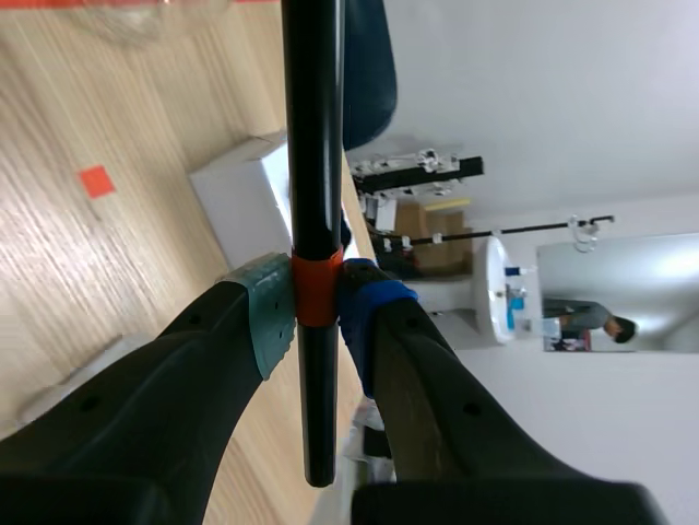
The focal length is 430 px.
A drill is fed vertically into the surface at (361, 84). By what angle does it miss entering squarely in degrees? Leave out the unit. 56
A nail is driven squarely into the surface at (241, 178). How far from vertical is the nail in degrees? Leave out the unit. 89
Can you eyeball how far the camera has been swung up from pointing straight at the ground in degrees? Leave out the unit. 64
